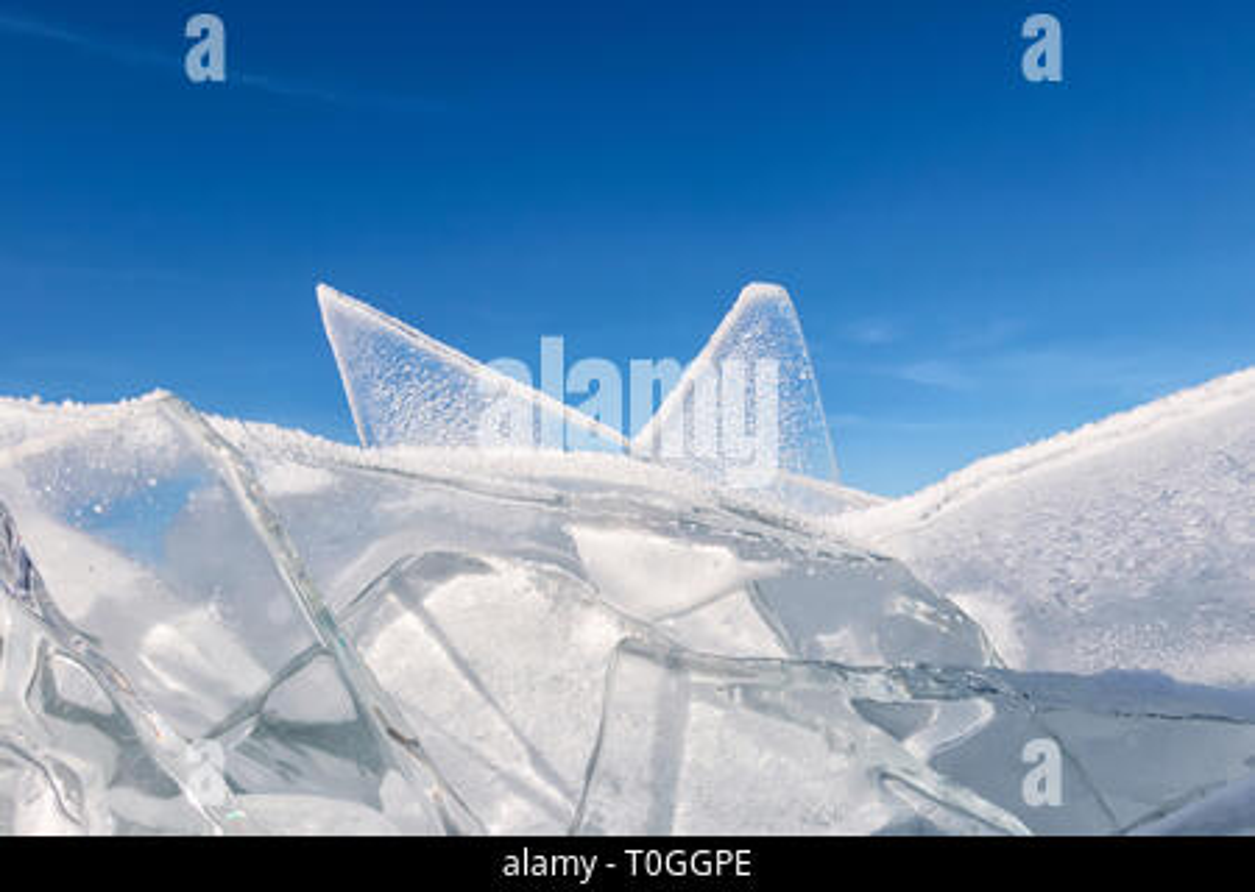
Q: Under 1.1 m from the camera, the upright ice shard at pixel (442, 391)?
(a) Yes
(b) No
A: b
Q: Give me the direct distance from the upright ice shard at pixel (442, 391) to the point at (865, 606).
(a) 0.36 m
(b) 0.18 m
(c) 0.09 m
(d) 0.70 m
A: d
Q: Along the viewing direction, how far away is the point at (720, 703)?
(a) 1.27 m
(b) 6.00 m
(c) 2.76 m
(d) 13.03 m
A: a
